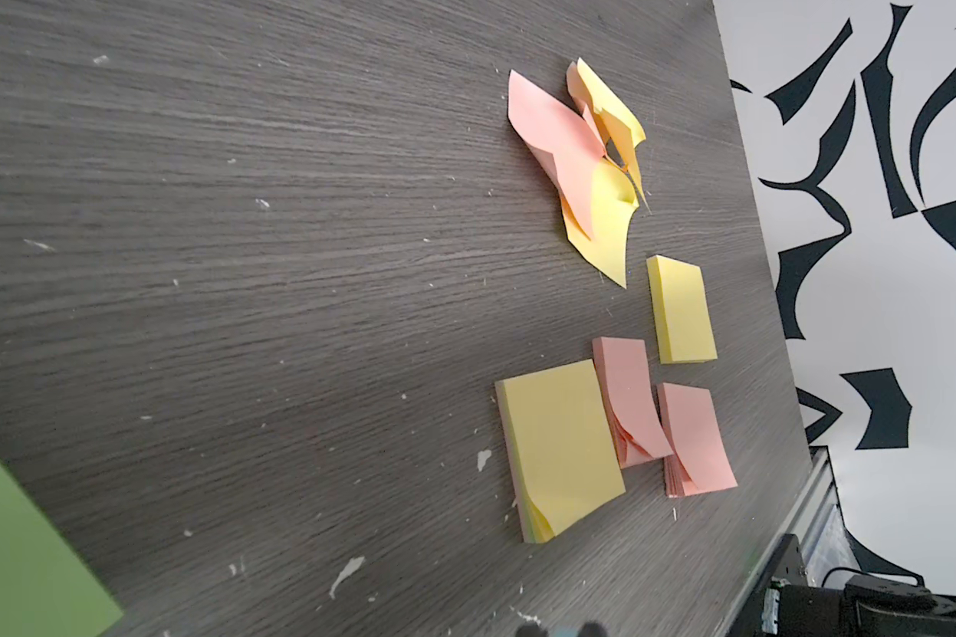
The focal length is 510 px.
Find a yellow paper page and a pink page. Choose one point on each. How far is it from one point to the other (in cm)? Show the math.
Yellow paper page: at (678, 293), depth ≈ 40.7 cm
Pink page: at (698, 468), depth ≈ 37.4 cm
Difference across the image ≈ 12.4 cm
Depth difference = 40.7 - 37.4 = 3.3 cm
Total distance = √(difference across the image² + depth difference²) = √(12.4² + 3.3²) = 12.8 cm
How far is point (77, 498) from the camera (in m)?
0.13
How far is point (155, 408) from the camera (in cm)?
14.8
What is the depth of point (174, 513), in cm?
14.8
